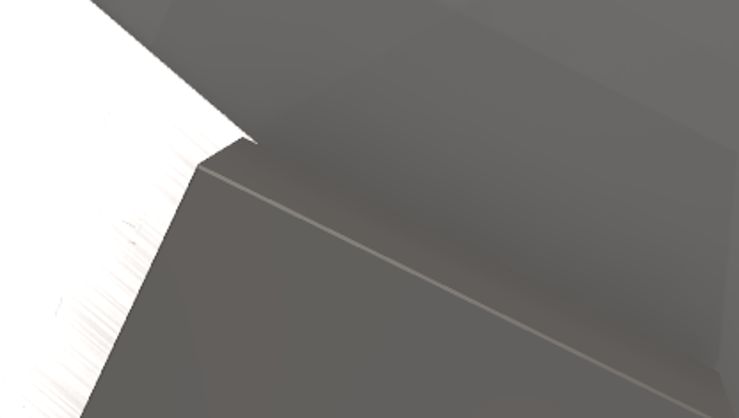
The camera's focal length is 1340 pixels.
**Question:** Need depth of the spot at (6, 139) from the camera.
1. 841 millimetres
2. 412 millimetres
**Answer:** 2

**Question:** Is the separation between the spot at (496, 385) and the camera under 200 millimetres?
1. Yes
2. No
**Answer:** 2

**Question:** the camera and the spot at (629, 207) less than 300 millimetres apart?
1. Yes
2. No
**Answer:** 2

